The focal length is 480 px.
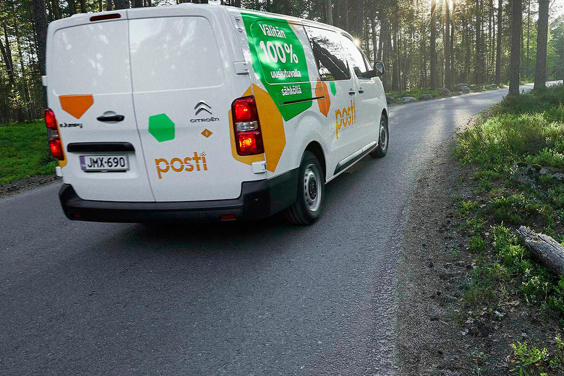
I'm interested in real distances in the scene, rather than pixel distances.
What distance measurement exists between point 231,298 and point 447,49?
1338 inches

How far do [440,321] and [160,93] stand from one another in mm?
3194

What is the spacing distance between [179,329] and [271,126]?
2050 mm

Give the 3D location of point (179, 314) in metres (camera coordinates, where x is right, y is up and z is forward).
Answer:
(-0.74, -0.98, 3.87)

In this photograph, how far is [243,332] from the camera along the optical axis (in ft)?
11.5

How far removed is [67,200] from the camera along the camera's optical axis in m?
5.34

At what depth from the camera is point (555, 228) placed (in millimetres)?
4662

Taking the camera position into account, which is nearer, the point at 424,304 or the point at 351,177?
the point at 424,304

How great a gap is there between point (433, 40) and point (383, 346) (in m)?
31.7

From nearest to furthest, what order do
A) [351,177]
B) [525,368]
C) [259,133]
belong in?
[525,368] → [259,133] → [351,177]

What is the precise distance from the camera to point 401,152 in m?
9.52

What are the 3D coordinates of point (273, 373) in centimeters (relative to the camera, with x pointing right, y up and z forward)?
(-3, -114, 298)

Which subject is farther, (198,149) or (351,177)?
(351,177)

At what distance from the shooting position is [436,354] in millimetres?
3001

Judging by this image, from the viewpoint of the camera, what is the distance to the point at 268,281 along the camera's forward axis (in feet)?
14.0

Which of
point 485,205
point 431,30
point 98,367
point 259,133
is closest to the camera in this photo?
point 98,367

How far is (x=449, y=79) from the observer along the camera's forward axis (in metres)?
34.4

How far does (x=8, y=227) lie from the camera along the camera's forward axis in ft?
23.0

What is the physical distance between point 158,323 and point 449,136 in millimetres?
9036

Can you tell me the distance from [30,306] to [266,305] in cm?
193

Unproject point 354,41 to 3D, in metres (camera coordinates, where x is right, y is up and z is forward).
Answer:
(1.20, 2.30, 7.68)

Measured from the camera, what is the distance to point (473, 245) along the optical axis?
14.8 ft

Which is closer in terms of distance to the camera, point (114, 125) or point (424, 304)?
point (424, 304)
